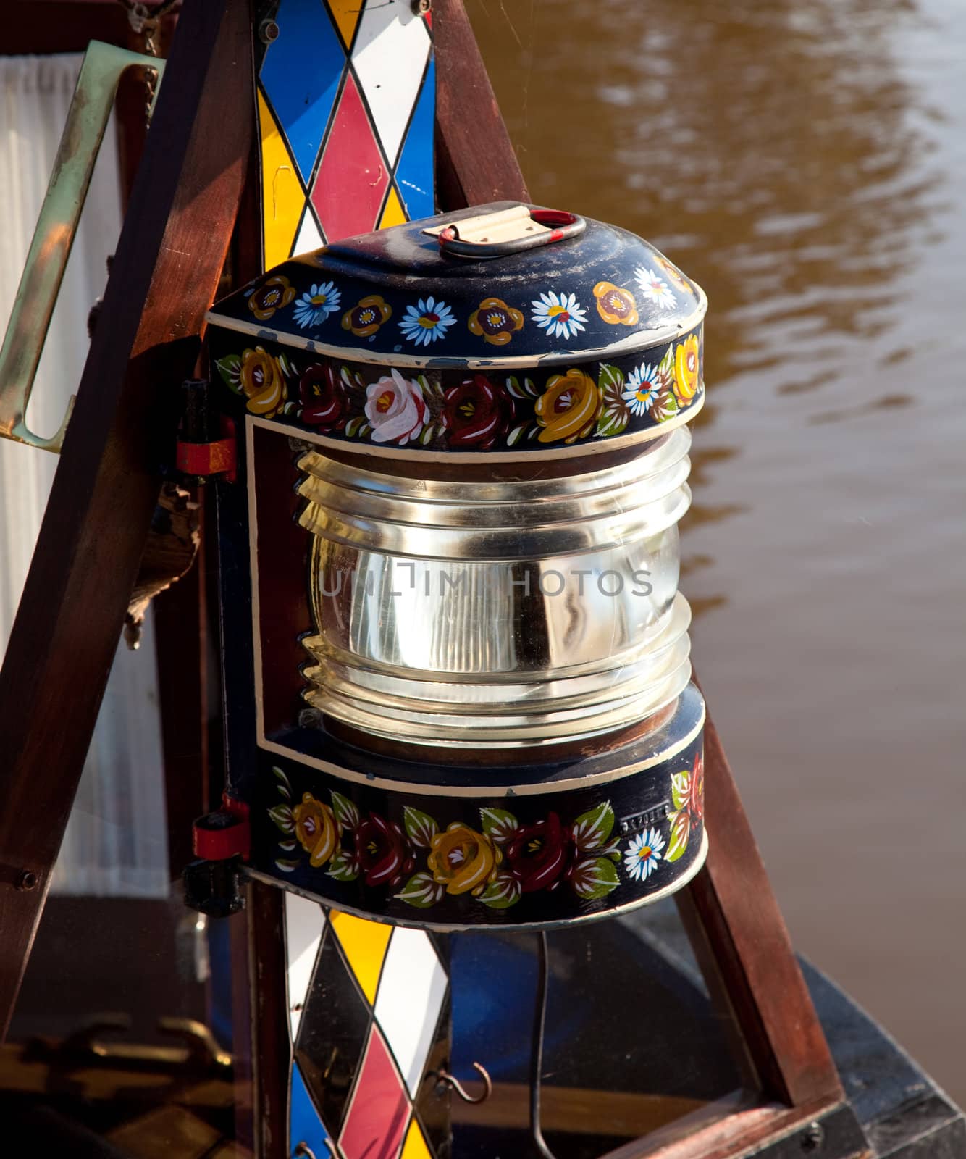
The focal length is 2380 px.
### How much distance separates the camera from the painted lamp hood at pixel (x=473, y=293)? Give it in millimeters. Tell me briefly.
The range from the camera to the painted lamp hood at pixel (x=473, y=293) is 1012 millimeters.

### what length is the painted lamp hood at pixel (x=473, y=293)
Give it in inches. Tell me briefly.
Physically, the painted lamp hood at pixel (x=473, y=293) is about 8.3 inches in length.

